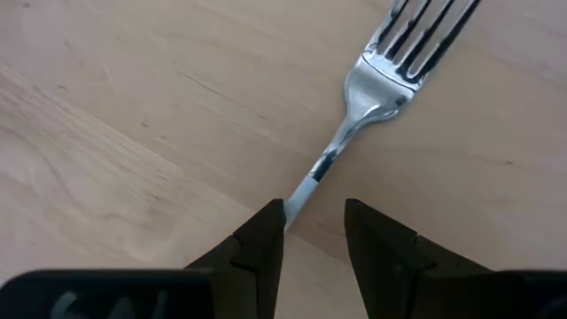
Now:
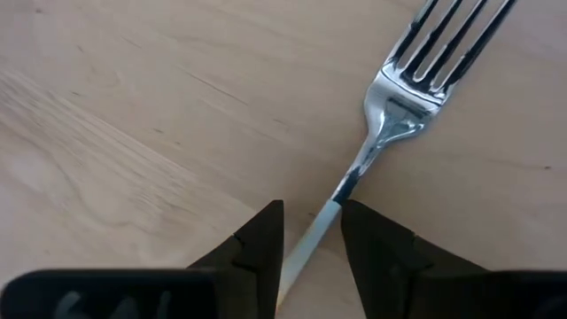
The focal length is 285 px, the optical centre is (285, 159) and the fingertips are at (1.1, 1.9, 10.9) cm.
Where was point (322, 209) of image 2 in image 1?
[292, 194]
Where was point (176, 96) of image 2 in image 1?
[163, 91]
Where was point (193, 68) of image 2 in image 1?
[180, 65]
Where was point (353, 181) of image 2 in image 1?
[328, 161]
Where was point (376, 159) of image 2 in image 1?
[353, 139]
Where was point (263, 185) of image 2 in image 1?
[244, 177]
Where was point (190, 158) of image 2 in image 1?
[176, 152]
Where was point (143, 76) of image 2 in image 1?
[130, 72]
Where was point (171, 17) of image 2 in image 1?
[159, 15]
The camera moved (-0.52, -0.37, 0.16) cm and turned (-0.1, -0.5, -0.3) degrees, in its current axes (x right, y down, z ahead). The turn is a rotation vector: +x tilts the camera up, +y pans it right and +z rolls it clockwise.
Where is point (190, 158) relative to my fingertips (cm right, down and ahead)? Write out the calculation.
In image 1: (176, 152)
Lens distortion: small, but there's too little parallax to triangulate reliably
Depth ≈ 10.9 cm
Right of the camera = (x - centre x) · depth / focal length = (190 - 285) · 10.9 / 285 = -3.6 cm
Down from the camera = (y - centre y) · depth / focal length = (158 - 159) · 10.9 / 285 = 0.0 cm
From the fingertips = (right, down, depth) - fingertips = (-3.6, 0.0, 10.9) - (1.1, 1.9, 10.9) = (-4.7, -1.9, 0.0) cm
Between the fingers? maybe
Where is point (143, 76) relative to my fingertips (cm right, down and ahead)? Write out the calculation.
In image 1: (130, 72)
Lens distortion: small, but there's too little parallax to triangulate reliably
Depth ≈ 11.2 cm
Right of the camera = (x - centre x) · depth / focal length = (143 - 285) · 11.2 / 285 = -5.6 cm
Down from the camera = (y - centre y) · depth / focal length = (76 - 159) · 11.2 / 285 = -3.3 cm
From the fingertips = (right, down, depth) - fingertips = (-5.6, -3.3, 11.2) - (1.1, 1.9, 10.9) = (-6.7, -5.2, 0.3) cm
Between the fingers? no
